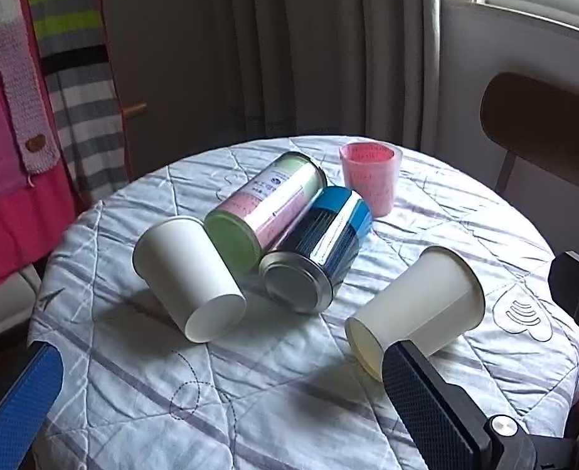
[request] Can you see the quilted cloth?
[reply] yes
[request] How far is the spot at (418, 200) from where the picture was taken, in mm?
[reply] 449 millimetres
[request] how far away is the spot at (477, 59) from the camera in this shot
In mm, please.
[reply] 810 millimetres
